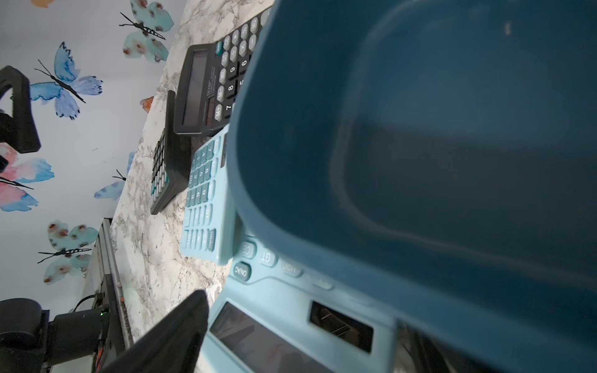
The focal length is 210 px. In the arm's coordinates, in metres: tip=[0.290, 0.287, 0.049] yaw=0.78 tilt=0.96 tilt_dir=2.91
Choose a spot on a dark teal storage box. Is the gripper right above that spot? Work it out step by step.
Dark teal storage box: pixel (420, 145)
Going straight down, the gripper lands at: (341, 293)
Error right in the image ≈ 0.053 m
Error up in the image ≈ 0.072 m
Image right, in the arm's axes = (cos(yaw), sin(yaw)) = (cos(0.78), sin(0.78)) = (0.711, 0.703)
Image up, in the arm's axes = (-sin(yaw), cos(yaw)) = (-0.703, 0.711)
Move = error right × image right + error up × image up = 0.053 × (0.711, 0.703) + 0.072 × (-0.703, 0.711) = (-0.013, 0.088) m
New position = tip + move = (0.290, 0.287) + (-0.013, 0.088) = (0.277, 0.375) m
Length of the move = √((-0.013)² + 0.088²) = 0.089 m
Lined up (within 0.02 m)? 0.089 ≥ 0.02, so no
